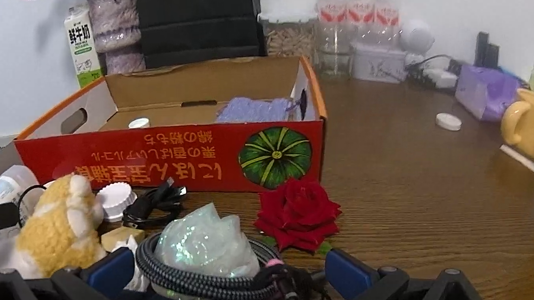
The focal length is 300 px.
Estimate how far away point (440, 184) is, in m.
0.24
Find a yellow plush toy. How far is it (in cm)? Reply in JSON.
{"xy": [60, 236], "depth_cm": 16.5}
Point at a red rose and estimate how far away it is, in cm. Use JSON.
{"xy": [297, 213], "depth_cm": 19.4}
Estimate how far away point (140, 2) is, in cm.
53.2
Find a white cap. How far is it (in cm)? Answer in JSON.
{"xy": [446, 120], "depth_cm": 33.4}
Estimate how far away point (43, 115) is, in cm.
32.0
